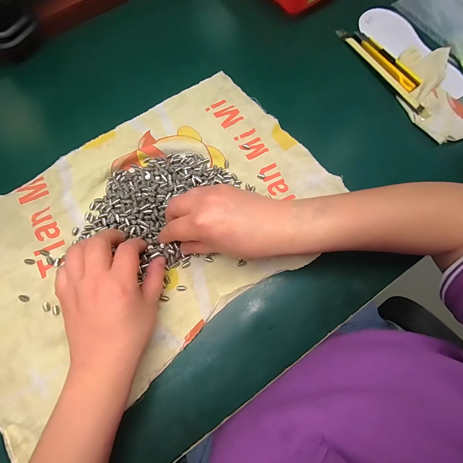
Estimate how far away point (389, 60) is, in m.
0.36
